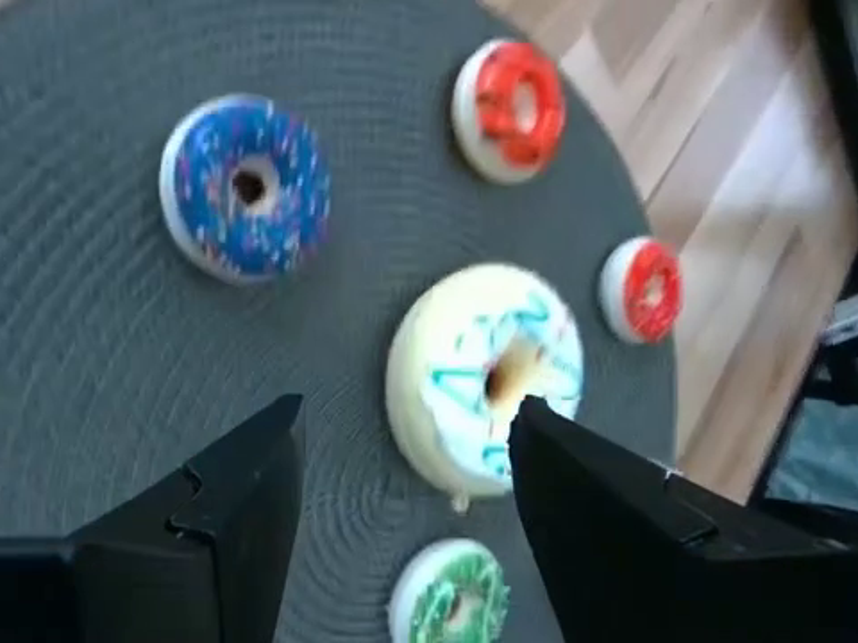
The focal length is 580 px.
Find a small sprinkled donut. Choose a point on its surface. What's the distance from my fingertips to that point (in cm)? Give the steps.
Where the fingertips would meet: at (419, 428), depth ≈ 11.0 cm
Small sprinkled donut: at (640, 279), depth ≈ 26.9 cm
Forward = object depth - fingertip depth = 26.9 - 11.0 = 15.9 cm
Right of the fingertips ≈ 11.8 cm
Down from the fingertips ≈ -4.1 cm
Distance = sqrt(forward^2 + right^2 + down^2) = sqrt(15.9^2 + 11.8^2 + (-4.1)^2) = 20.2 cm
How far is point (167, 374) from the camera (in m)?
0.166
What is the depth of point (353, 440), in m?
0.204
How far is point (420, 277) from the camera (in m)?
0.216
